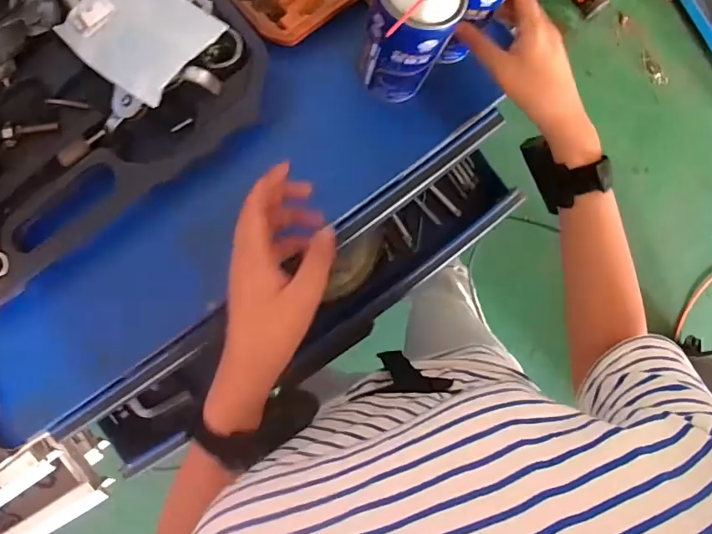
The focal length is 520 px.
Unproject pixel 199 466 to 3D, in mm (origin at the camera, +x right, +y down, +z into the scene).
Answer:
(-112, 153, 355)

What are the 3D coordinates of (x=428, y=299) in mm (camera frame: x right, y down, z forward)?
(129, 57, 906)

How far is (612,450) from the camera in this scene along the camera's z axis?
209 millimetres

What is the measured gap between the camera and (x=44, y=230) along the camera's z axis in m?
0.401

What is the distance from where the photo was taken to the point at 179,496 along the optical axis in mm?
353

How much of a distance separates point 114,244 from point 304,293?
0.764ft

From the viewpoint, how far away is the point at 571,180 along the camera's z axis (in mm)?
479

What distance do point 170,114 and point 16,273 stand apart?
0.693 ft

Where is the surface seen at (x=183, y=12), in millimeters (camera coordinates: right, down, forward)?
(-144, -226, 396)

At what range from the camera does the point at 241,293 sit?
33.5 cm

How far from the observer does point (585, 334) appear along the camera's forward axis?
40.1cm

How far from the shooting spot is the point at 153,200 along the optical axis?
46.3cm

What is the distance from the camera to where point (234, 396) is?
0.338 metres

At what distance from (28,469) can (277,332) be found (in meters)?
0.583

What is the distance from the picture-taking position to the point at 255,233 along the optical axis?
33.1cm
